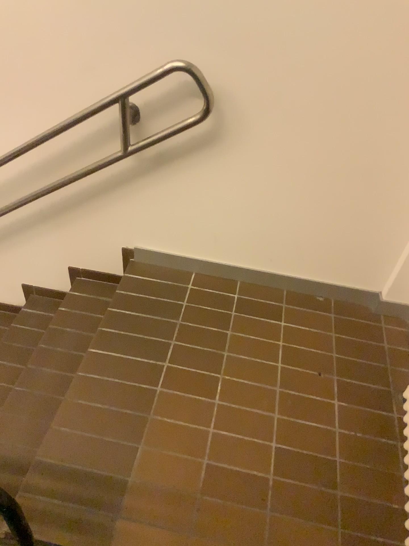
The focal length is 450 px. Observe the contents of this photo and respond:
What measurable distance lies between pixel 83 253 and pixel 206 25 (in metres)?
1.16

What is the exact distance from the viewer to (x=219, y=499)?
1.31 m

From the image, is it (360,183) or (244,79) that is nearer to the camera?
(244,79)

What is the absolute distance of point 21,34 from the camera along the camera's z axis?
4.87ft

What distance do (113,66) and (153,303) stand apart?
2.98 ft

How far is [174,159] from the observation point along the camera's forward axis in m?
1.68

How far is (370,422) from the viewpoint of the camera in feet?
5.07

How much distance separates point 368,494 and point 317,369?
0.46m

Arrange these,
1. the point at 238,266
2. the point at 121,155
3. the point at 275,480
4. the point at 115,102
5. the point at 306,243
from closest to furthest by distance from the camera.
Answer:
the point at 275,480 → the point at 115,102 → the point at 121,155 → the point at 306,243 → the point at 238,266

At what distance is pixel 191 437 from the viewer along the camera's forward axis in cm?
145

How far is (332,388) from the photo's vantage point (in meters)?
1.64

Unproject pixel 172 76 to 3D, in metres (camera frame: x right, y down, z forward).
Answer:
(-0.10, -0.63, 1.48)

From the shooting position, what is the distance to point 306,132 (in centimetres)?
151

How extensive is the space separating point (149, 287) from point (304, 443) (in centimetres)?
89

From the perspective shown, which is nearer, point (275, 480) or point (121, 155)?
point (275, 480)

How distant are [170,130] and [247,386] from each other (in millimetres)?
942

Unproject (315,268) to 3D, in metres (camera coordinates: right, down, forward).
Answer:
(0.47, 0.01, 1.90)

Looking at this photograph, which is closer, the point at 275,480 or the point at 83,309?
the point at 275,480

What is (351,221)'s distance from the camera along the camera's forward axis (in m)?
1.72

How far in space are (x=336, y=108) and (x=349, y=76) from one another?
0.34 ft

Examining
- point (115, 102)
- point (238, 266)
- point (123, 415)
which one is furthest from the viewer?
point (238, 266)

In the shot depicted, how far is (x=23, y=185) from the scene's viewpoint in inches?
75.1

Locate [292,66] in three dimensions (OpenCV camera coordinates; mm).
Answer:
(270, -616, 1381)
